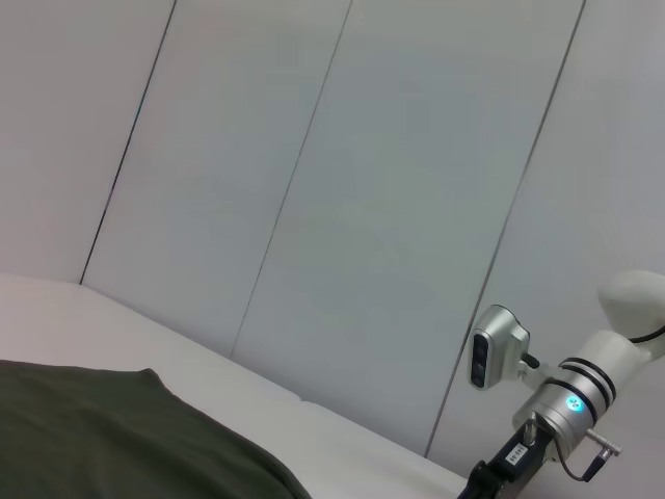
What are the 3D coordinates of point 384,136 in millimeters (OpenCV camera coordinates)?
(97, -190, 1029)

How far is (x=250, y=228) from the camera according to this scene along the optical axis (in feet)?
3.69

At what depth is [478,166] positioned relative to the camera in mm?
954

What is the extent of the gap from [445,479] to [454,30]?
668mm

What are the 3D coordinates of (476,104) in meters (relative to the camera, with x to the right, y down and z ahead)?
(0.230, -0.227, 0.967)

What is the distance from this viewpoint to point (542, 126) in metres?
0.92

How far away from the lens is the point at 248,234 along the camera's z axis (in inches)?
44.32

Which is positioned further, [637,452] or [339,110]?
[339,110]

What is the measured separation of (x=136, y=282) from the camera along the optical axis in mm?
1225

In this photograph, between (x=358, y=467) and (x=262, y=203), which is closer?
(x=358, y=467)

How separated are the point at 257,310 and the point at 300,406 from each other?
21.4cm

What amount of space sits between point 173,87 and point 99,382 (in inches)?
27.27

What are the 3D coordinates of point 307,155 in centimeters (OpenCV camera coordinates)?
(-3.1, -17.0, 109.2)

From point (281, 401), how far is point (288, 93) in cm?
53.5

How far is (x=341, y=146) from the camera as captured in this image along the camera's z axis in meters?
1.06

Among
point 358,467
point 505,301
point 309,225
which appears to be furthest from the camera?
point 309,225

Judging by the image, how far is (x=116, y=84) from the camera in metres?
1.21

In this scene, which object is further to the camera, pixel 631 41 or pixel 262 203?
pixel 262 203

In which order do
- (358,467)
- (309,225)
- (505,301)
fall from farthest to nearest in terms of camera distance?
1. (309,225)
2. (505,301)
3. (358,467)

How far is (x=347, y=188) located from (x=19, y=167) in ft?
1.88

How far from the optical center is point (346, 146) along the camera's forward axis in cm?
105.9

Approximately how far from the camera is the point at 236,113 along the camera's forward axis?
1167mm

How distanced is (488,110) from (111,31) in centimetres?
69.4
